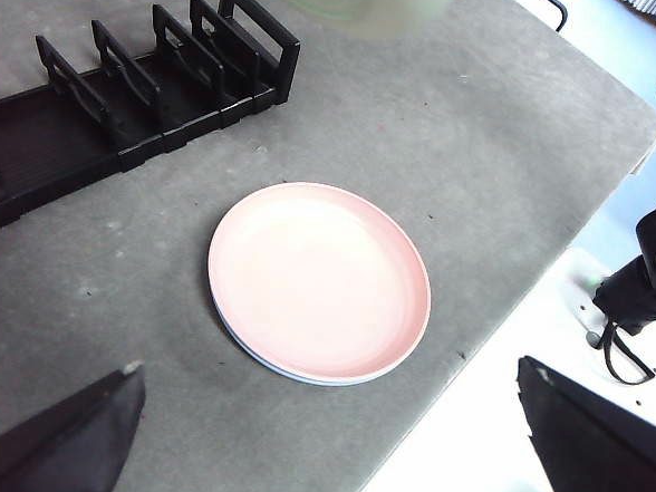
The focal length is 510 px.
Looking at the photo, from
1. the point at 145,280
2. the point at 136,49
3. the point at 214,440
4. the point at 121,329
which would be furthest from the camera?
the point at 136,49

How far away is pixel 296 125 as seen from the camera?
58.3 centimetres

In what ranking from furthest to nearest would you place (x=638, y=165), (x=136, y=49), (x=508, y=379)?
(x=638, y=165), (x=136, y=49), (x=508, y=379)

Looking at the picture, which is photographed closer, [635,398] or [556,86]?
[635,398]

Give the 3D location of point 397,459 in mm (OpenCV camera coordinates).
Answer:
(56, 173, 409)

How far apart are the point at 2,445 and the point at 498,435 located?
433 millimetres

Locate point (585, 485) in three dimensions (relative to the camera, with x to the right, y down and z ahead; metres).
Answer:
(0.048, 0.045, 0.093)

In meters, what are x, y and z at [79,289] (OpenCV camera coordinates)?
(-0.200, 0.035, 0.412)

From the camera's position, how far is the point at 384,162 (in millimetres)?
591

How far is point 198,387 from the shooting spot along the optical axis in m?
0.395

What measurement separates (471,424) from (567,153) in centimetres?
43.4

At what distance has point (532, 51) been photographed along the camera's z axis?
0.820 m

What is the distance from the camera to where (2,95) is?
495 mm

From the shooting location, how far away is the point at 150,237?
1.493 feet

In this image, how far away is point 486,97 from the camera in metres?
0.718

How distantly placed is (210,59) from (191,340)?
264 mm

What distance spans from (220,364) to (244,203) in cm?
14.6

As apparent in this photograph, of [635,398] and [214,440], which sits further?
[635,398]

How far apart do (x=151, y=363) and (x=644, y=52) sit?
328.1 cm

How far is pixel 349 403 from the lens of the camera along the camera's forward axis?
42.1cm

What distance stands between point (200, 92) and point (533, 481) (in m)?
0.501

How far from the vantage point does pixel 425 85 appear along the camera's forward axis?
27.27 inches

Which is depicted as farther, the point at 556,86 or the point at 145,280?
the point at 556,86
